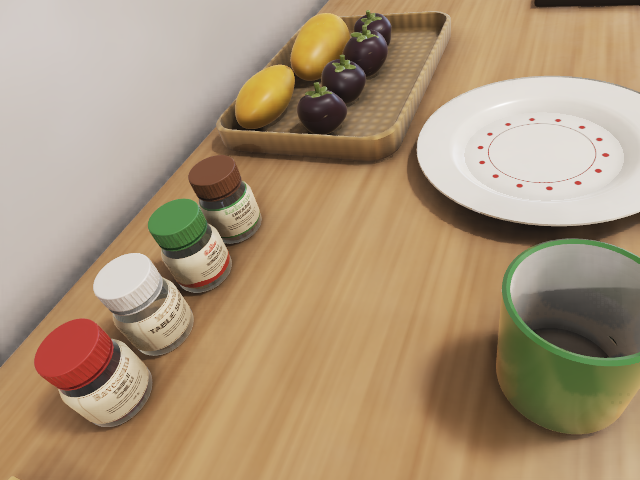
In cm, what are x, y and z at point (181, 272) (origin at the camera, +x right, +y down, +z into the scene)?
(-11.2, 2.6, 37.2)

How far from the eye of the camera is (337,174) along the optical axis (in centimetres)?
46.9

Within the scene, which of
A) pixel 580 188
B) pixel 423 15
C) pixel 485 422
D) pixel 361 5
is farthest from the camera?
pixel 361 5

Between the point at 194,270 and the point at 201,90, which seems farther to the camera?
the point at 201,90

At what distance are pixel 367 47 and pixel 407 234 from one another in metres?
0.278

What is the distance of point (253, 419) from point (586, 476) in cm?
19.6

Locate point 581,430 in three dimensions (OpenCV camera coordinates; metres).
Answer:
(0.143, 0.104, 0.251)

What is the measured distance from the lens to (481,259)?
1.173ft

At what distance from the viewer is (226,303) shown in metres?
0.380

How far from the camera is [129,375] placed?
0.310 metres

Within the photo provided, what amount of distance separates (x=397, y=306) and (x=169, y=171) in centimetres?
34.5

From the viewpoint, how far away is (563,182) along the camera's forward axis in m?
0.389

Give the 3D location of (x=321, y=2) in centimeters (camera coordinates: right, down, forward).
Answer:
(0.3, -43.5, 84.1)

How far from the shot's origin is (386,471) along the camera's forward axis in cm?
26.7

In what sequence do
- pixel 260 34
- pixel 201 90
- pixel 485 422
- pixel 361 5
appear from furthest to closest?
pixel 361 5 → pixel 260 34 → pixel 201 90 → pixel 485 422

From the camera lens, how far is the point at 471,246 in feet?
1.209

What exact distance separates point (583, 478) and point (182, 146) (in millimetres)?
510

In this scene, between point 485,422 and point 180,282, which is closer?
point 485,422

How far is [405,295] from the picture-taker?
0.349m

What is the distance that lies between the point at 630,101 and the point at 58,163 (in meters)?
0.531

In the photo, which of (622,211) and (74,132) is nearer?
(622,211)

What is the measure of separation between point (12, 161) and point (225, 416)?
280 mm

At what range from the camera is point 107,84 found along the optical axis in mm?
459
